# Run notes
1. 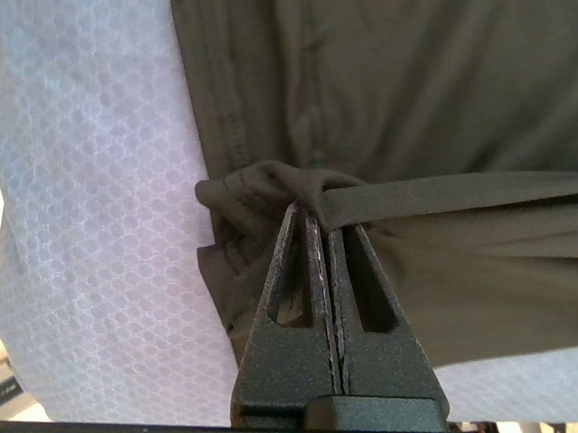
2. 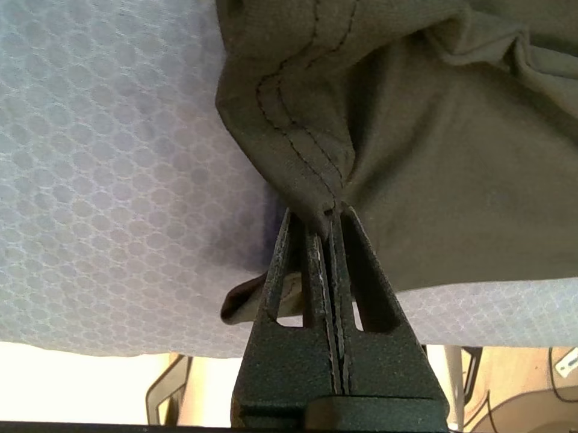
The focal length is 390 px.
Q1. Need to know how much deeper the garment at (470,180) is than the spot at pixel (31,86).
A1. 0.034 m

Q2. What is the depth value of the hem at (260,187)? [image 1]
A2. 0.154 m

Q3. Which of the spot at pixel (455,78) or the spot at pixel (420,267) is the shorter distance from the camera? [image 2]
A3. The spot at pixel (455,78)

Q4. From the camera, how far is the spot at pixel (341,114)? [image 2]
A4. 0.134 m

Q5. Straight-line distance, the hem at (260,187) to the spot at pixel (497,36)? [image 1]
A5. 0.122 m

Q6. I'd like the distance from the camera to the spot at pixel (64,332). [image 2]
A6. 0.172 m

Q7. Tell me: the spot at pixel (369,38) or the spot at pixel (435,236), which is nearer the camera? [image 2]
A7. The spot at pixel (369,38)

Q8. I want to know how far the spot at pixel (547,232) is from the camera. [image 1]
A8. 0.171 m

